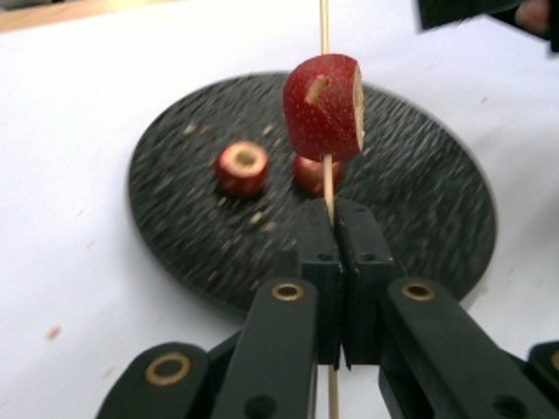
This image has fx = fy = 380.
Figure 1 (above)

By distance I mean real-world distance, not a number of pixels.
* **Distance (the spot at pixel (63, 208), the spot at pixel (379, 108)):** 215 mm.
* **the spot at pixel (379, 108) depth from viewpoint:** 275 mm.
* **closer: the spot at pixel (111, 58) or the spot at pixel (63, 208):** The spot at pixel (63, 208).
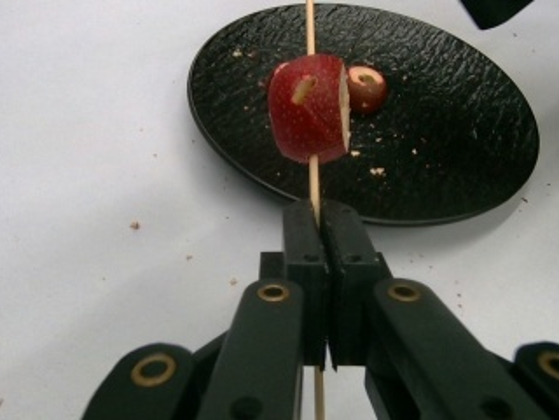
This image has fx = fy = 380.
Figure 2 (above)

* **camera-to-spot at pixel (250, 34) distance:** 262 mm.
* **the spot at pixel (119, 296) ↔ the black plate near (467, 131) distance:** 211 mm.
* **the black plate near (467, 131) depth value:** 229 mm.
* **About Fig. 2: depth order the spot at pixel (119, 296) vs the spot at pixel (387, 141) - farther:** The spot at pixel (387, 141).
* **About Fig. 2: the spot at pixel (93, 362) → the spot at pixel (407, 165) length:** 176 mm.
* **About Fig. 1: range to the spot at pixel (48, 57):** 315 mm.
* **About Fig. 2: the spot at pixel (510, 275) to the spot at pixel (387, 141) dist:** 96 mm.
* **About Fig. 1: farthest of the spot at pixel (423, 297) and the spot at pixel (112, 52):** The spot at pixel (112, 52).
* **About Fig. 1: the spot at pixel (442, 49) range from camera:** 393 mm.
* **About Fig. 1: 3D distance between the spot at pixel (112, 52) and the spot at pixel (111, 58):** 9 mm.
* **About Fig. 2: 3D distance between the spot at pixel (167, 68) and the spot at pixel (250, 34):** 63 mm.
